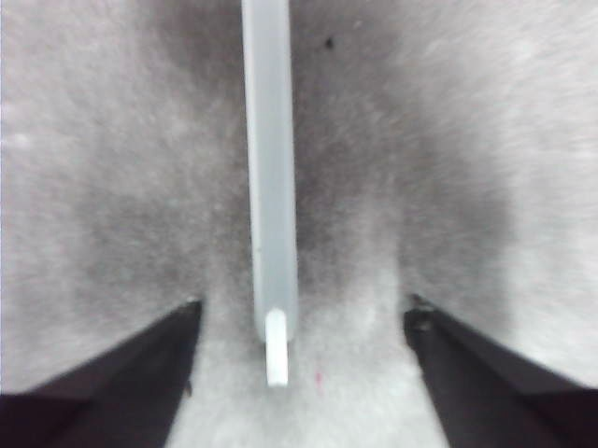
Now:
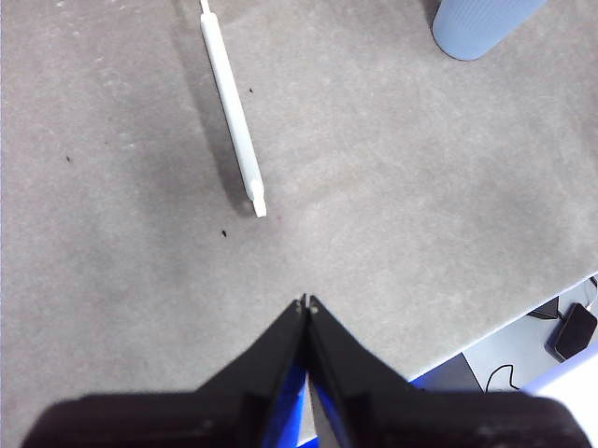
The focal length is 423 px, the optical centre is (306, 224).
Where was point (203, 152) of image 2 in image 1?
[185, 188]
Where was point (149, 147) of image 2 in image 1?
[66, 153]
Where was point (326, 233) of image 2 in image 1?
[413, 437]
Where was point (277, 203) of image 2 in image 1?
[322, 341]
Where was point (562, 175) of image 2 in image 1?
out of view
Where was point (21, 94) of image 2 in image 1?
out of view
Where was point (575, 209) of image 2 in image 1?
out of view
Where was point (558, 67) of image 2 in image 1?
out of view
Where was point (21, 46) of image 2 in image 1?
out of view
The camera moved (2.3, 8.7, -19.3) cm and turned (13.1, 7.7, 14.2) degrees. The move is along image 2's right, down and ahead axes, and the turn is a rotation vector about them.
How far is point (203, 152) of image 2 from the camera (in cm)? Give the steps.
Same point in image 1: (185, 188)
Lens distortion: small
Without the rotation = (185, 188) rotated by (-13.1, -7.7, -14.2) degrees = (125, 325)
Disparity in y = 325 - 152 = 173 px
Pixels from centre = 325 - 224 = 101 px
Depth = (focal length × move down - pixels from centre × move ahead) / disparity = (423 × 8.7 - 101 × (-19.3)) / 173 = (3680.1 - (-1949.3)) / 173 = 5629.4 / 173 = 32.5 cm
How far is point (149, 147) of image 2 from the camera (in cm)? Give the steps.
Same point in image 1: (66, 153)
Lens distortion: small
Without the rotation = (66, 153) rotated by (-13.1, -7.7, -14.2) degrees = (-16, 322)
Disparity in y = 322 - 147 = 175 px
Pixels from centre = 322 - 224 = 98 px
Depth = (focal length × move down - pixels from centre × move ahead) / disparity = (423 × 8.7 - 98 × (-19.3)) / 175 = (3680.1 - (-1891.4)) / 175 = 5571.5 / 175 = 31.8 cm
